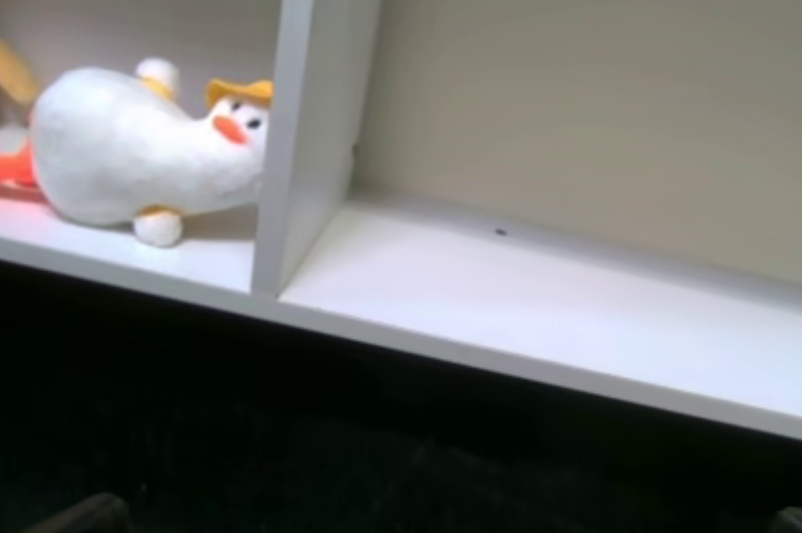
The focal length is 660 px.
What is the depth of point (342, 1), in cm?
31.0
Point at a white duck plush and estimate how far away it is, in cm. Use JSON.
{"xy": [136, 164], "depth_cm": 31.1}
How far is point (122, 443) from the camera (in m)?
0.330
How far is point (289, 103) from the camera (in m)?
0.276
